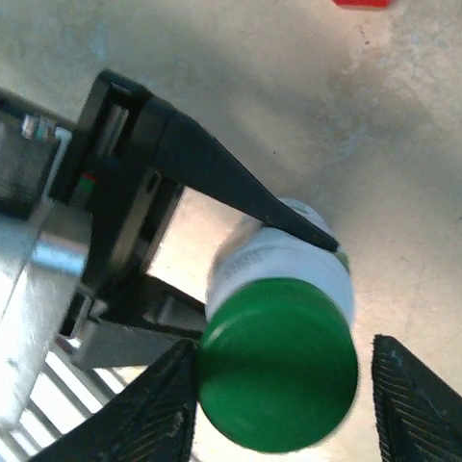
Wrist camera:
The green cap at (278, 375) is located 1 centimetre from the end effector's fingertips.
